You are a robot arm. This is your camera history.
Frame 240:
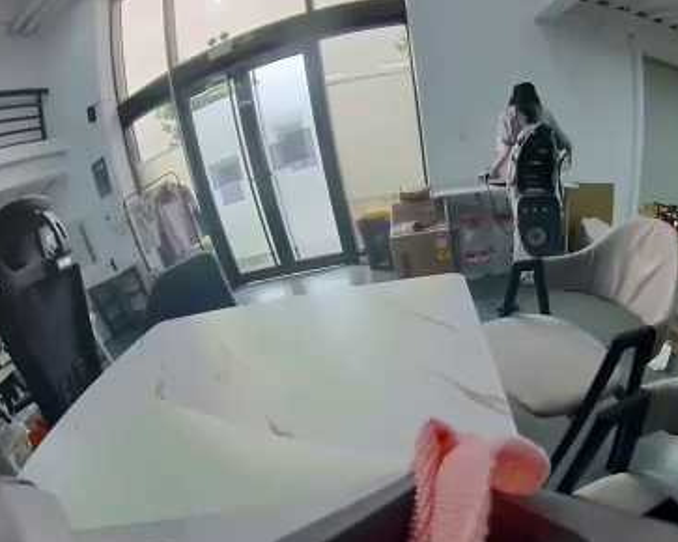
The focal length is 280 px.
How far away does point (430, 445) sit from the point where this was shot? Looking through the camera, point (430, 445) is about 6.9 cm away.
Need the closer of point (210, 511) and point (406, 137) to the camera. Looking at point (210, 511) and point (406, 137), the camera sits closer to point (210, 511).
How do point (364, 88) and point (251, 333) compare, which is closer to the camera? Of the two, point (364, 88) and point (251, 333), the one nearest the camera is point (251, 333).
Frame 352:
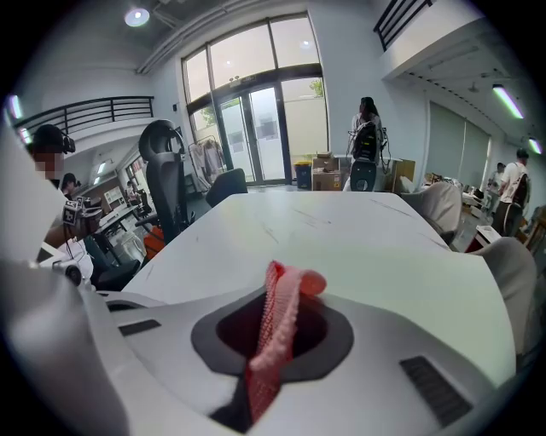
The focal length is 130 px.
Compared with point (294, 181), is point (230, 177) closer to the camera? Yes.
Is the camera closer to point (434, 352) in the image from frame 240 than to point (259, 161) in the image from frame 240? Yes.
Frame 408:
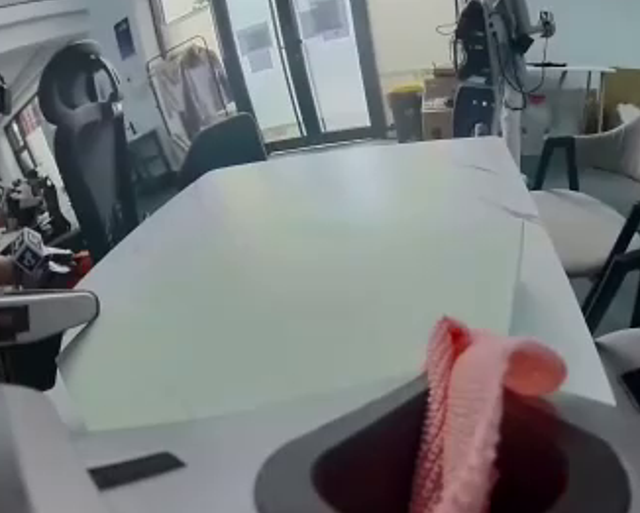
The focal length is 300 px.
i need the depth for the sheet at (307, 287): Seen from the camera, the sheet at (307, 287) lies at a depth of 30.1 cm.
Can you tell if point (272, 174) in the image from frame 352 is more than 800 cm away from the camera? No.
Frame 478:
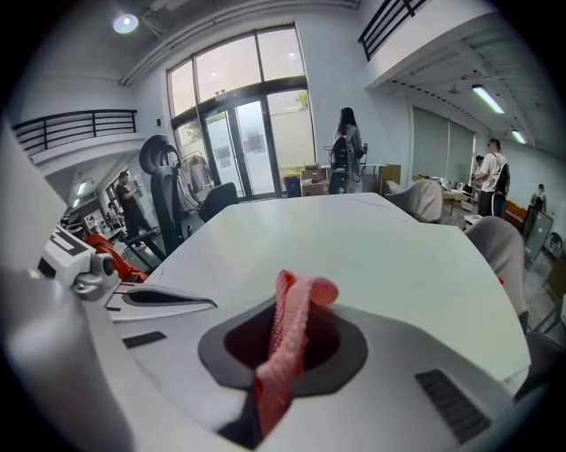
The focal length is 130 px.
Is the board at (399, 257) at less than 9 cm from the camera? No.
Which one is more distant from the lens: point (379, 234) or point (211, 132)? For point (379, 234) versus point (211, 132), the deeper object is point (211, 132).
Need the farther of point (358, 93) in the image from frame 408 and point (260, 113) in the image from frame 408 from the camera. Depth comparison of point (358, 93) in the image from frame 408 and point (260, 113) in the image from frame 408: the farther is point (260, 113) in the image from frame 408.
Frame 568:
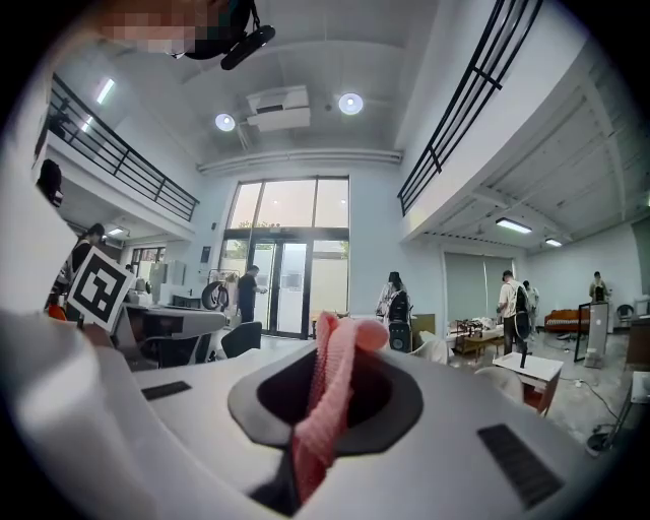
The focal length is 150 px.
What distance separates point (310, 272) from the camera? The camera's distance to point (310, 272) comes out to 367.4 cm.
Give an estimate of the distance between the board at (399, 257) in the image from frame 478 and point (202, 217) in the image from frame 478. The real-world distance between the board at (399, 257) in the image from frame 478 and point (202, 217) in the image from frame 478 is approximately 123.0 cm.
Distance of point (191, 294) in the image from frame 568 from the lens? By my estimate, point (191, 294) in the image from frame 568 is 334.6 cm from the camera.
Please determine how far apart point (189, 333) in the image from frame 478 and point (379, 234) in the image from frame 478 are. Straight-line distance, point (189, 333) in the image from frame 478 to point (379, 234) in the image from frame 478: 39.9 cm.
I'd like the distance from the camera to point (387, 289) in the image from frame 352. Point (387, 289) in the image from frame 352 is at a depth of 13.7 cm.
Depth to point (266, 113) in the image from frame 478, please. The estimated depth of point (266, 113) in the image from frame 478 from the camera is 247.8 cm.
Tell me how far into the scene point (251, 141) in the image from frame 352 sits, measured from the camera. The camera sees point (251, 141) in the image from frame 352 at a depth of 281.8 cm.
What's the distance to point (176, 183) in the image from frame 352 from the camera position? Point (176, 183) in the image from frame 352 is at a depth of 60.5 cm.
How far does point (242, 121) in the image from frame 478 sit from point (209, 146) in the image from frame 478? The direct distance between point (209, 146) in the image from frame 478 and point (242, 121) in the image from frame 478 works out to 102.3 cm.
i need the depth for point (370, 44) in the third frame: The camera is separated from point (370, 44) in the third frame by 262.0 cm.
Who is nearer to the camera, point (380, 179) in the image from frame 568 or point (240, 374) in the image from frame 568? Between point (380, 179) in the image from frame 568 and point (240, 374) in the image from frame 568, the lens is nearest to point (240, 374) in the image from frame 568.
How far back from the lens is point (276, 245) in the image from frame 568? Point (276, 245) in the image from frame 568 lies at roughly 381.8 cm from the camera.
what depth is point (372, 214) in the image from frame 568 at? By my estimate, point (372, 214) in the image from frame 568 is 363.1 cm from the camera.
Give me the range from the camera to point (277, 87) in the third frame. Measured from the camera, point (277, 87) in the third frame is 324.8 cm away.
